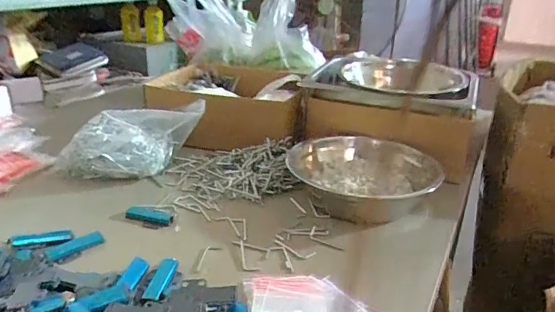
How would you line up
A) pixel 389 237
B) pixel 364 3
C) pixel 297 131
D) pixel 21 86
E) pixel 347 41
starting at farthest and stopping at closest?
pixel 347 41, pixel 364 3, pixel 21 86, pixel 297 131, pixel 389 237

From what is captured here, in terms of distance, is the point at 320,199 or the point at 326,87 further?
the point at 326,87

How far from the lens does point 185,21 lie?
1.19 meters

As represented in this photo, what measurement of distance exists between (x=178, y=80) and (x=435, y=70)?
58.8 cm

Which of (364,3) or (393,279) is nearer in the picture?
(393,279)

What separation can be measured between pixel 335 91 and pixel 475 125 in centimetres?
26.4

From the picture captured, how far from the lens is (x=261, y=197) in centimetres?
77.4

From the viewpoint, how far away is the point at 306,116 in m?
0.91

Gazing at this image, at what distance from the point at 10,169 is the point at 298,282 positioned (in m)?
0.57

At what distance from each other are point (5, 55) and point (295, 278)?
3.862 feet

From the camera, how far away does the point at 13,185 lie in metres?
0.77

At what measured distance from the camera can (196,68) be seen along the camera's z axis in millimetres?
1156

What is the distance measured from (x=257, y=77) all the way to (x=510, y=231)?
64.0 centimetres

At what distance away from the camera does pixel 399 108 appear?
0.83 meters

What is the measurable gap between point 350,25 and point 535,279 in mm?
1538

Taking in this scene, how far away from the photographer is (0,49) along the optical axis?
128.1 cm

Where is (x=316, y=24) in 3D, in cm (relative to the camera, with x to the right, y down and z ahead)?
(16.0, -54.1, 187.2)

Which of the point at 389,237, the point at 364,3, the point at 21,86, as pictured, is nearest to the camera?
the point at 389,237

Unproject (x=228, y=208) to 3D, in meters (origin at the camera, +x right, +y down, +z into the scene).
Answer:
(-0.079, 0.085, 0.739)

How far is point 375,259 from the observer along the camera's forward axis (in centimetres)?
67.5

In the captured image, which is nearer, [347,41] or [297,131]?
[297,131]

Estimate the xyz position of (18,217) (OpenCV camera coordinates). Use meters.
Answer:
(-0.401, 0.095, 0.707)

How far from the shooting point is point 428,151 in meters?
0.88
